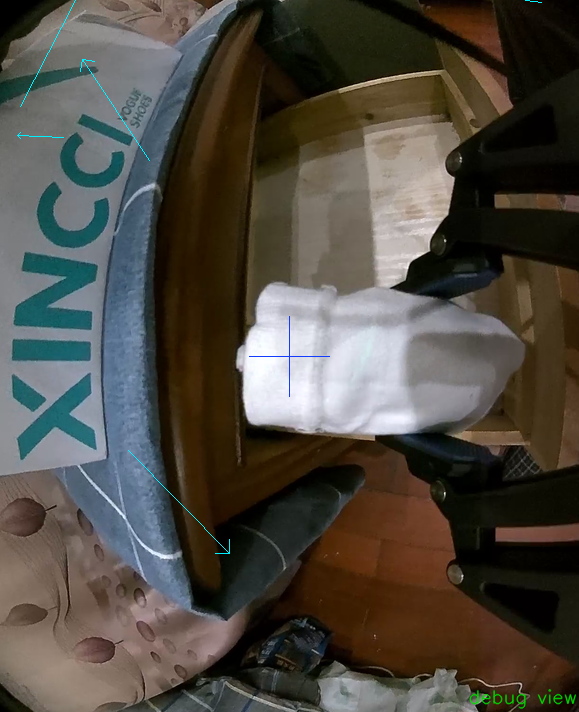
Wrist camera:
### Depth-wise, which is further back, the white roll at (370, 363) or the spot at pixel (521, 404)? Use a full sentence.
In this photo, of the white roll at (370, 363) and the spot at pixel (521, 404), the more distant one is the spot at pixel (521, 404).

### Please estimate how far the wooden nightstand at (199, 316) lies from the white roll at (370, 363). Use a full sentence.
The distance of the wooden nightstand at (199, 316) from the white roll at (370, 363) is about 6.5cm.

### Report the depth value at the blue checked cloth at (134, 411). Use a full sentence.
The image puts the blue checked cloth at (134, 411) at a depth of 8.0cm.

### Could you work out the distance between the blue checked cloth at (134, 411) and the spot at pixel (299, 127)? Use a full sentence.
In the real scene, the blue checked cloth at (134, 411) and the spot at pixel (299, 127) are separated by 37.5cm, point to point.

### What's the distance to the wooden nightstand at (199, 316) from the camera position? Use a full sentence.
Seen from the camera, the wooden nightstand at (199, 316) lies at a depth of 10.8cm.

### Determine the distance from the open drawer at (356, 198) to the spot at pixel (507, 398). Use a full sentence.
In the real scene, the open drawer at (356, 198) and the spot at pixel (507, 398) are separated by 25.4cm, point to point.

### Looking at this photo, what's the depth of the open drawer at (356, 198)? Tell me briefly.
The camera depth at the open drawer at (356, 198) is 28.4cm.

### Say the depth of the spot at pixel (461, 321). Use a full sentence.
From the viewpoint of this photo, the spot at pixel (461, 321) is 8.3cm away.

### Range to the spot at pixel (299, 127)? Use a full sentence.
The image puts the spot at pixel (299, 127) at a depth of 28.7cm.

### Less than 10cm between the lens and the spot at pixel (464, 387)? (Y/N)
Y

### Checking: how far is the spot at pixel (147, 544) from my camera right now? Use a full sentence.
The distance from the camera to the spot at pixel (147, 544) is 8.1cm.

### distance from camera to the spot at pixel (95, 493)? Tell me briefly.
The camera depth at the spot at pixel (95, 493) is 12.0cm.

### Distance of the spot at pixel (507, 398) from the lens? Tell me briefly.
The camera depth at the spot at pixel (507, 398) is 19.4cm.

